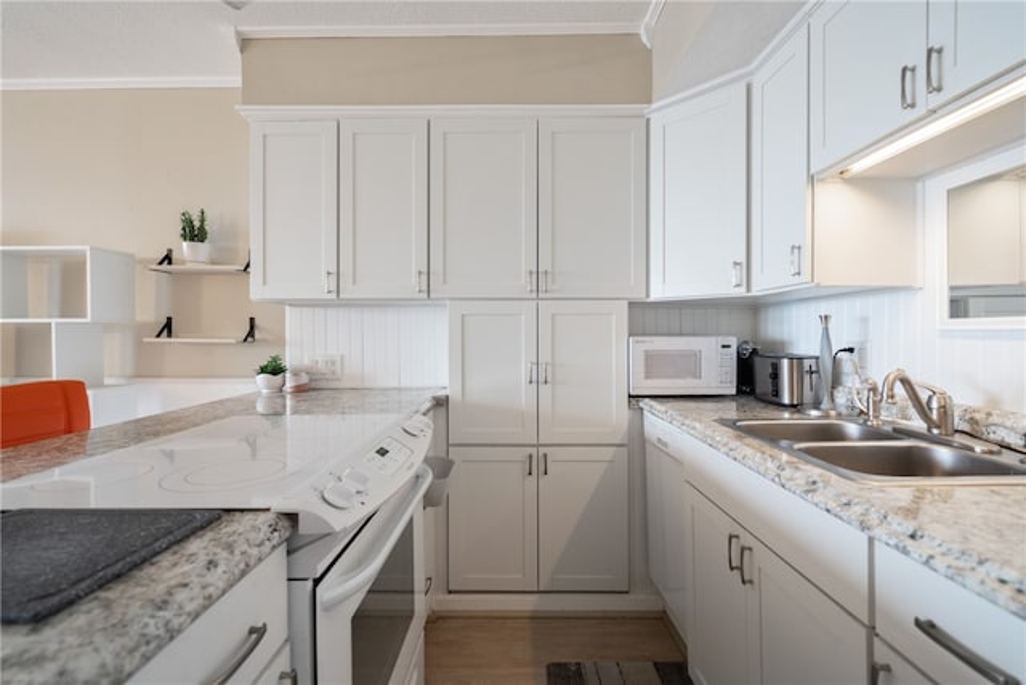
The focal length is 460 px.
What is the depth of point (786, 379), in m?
1.81
